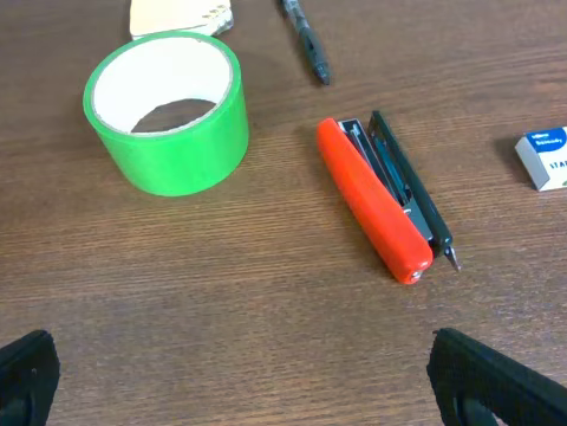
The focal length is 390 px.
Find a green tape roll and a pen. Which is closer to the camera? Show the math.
Green tape roll: pixel (175, 65), depth ≈ 24.7 cm
Pen: pixel (312, 46), depth ≈ 28.0 cm
Compare the depths: 24.7 < 28.0
Answer: green tape roll
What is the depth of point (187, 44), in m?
0.231
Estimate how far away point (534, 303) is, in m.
0.184
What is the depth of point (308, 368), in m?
0.179
